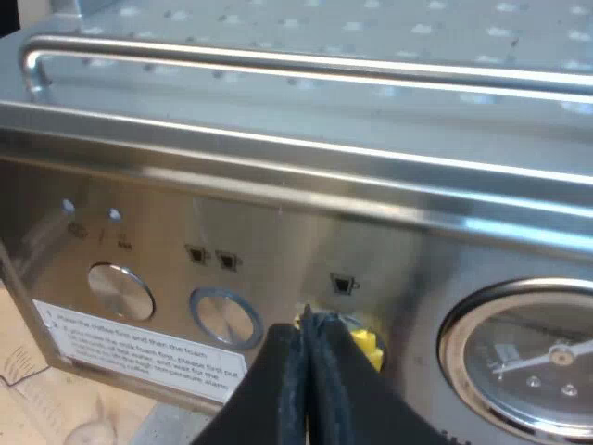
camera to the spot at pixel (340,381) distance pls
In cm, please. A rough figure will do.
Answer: 9 centimetres.
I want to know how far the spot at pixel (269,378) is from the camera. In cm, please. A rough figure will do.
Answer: 9 centimetres.
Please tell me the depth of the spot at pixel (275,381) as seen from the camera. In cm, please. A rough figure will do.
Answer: 9 centimetres.
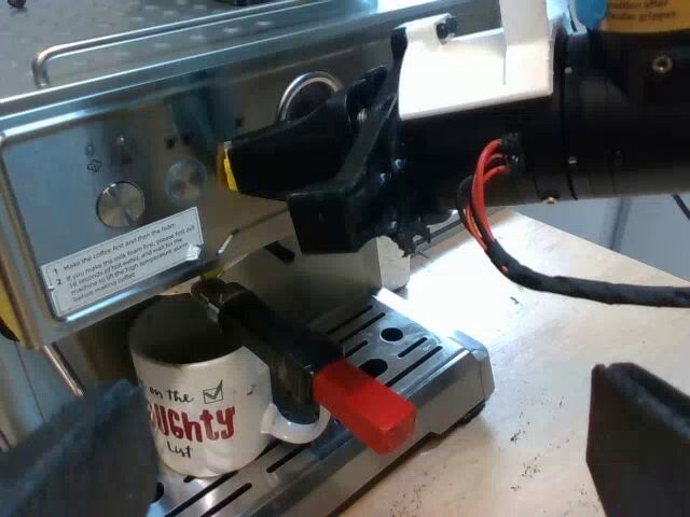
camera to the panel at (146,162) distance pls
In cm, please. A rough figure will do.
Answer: 26 centimetres.
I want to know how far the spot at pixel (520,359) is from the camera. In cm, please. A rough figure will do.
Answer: 59 centimetres.
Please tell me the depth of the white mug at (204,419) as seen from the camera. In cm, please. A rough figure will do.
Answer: 39 centimetres.
